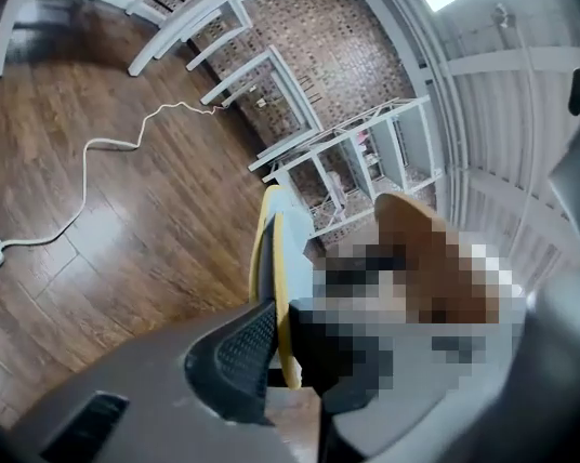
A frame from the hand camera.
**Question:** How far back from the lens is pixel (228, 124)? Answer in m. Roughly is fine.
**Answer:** 1.40 metres

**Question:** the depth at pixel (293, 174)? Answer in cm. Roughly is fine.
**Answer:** 233 centimetres

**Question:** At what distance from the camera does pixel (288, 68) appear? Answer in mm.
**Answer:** 945 millimetres

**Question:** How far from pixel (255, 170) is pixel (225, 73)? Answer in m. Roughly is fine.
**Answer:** 1.49 metres

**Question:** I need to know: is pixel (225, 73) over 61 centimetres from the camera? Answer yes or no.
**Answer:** yes

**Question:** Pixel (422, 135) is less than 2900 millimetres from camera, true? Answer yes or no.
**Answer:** yes

